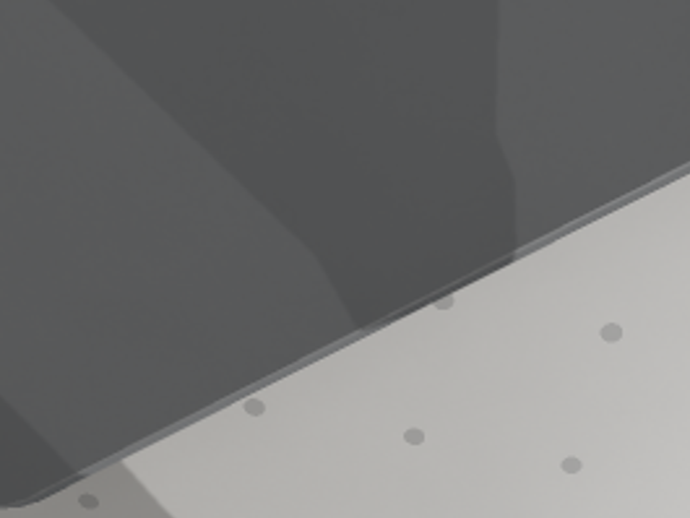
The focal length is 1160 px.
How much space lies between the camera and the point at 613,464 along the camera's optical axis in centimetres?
14.8

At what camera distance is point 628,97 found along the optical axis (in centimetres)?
11.6

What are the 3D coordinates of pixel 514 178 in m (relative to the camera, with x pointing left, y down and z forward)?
(-0.018, -0.009, 0.122)

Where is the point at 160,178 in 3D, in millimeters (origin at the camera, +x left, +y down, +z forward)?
(19, -8, 128)

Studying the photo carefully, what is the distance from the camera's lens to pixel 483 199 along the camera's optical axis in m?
0.12

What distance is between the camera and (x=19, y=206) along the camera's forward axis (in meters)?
0.13

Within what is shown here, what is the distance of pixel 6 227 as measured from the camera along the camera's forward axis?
13.4cm

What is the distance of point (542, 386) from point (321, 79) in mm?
49

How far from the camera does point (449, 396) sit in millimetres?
146

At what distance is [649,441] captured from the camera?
0.476ft

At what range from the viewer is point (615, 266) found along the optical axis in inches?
5.29

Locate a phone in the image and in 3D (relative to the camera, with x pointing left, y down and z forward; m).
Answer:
(246,108), at (0.010, -0.015, 0.123)
